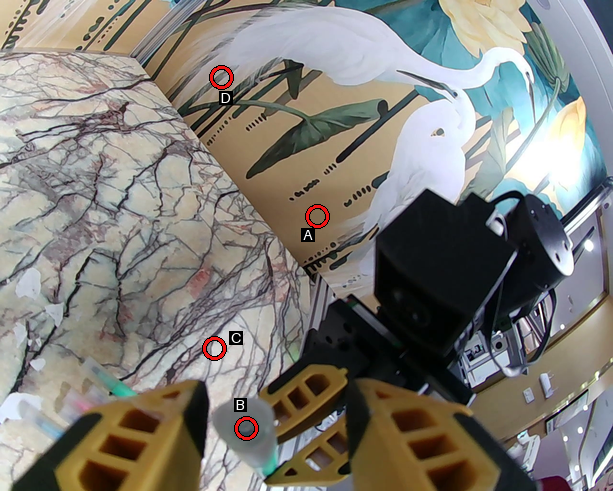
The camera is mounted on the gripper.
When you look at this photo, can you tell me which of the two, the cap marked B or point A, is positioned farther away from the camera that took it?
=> Point A
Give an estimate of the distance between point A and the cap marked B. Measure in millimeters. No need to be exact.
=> Around 691 mm
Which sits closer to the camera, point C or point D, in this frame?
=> Point C
